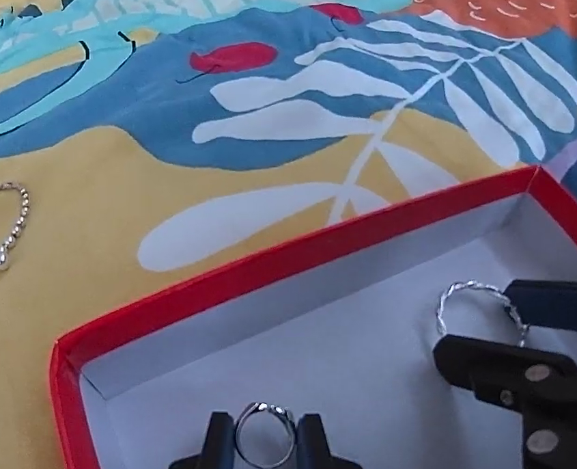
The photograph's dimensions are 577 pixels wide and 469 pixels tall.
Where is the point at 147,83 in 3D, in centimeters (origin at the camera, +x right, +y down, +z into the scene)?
(-9.1, -10.5, 26.0)

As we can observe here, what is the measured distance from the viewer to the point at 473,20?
0.372 metres

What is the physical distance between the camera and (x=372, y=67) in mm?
266

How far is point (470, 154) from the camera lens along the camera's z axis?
210 mm

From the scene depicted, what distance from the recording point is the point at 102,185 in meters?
0.184

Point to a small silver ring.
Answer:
(264, 443)

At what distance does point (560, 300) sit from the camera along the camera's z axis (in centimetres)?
13.0

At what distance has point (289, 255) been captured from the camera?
0.119 m

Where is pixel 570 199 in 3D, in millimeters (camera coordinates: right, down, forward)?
(124, -22, 155)

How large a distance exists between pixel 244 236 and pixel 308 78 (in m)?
0.133

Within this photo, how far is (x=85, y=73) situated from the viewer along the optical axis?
28.0 cm

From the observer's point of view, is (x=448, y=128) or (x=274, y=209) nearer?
(x=274, y=209)

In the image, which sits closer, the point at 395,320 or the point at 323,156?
the point at 395,320

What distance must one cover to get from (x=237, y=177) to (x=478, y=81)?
8.29 inches

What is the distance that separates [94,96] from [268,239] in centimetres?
17.7

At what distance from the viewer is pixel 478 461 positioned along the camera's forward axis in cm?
11.1
